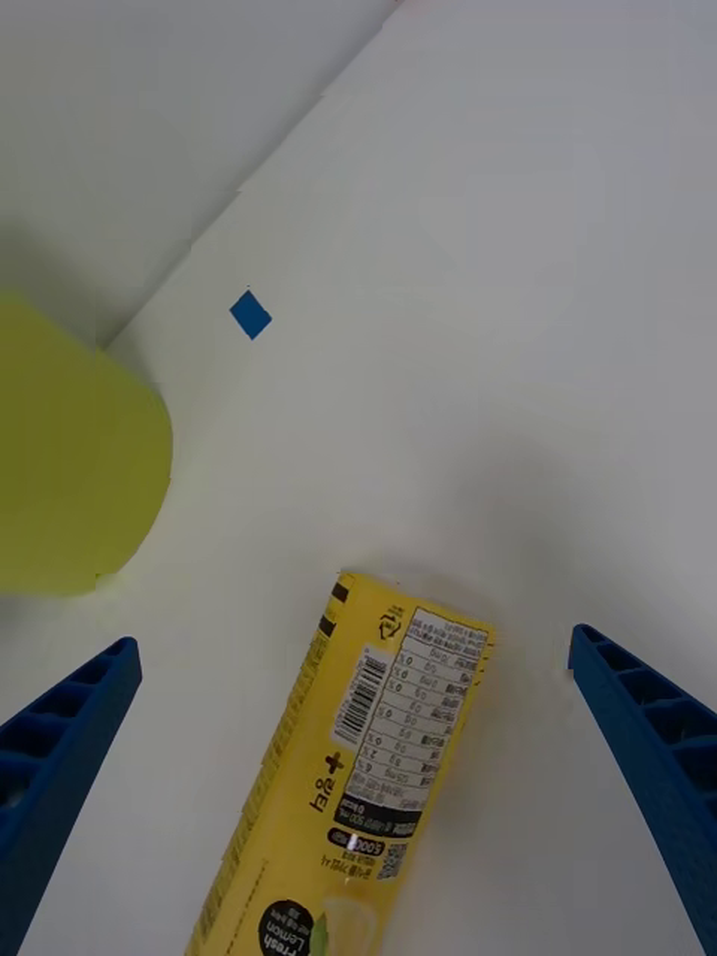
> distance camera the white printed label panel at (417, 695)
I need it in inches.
Around 7.5 in
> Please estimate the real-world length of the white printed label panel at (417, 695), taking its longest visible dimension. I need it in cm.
Around 7.2 cm
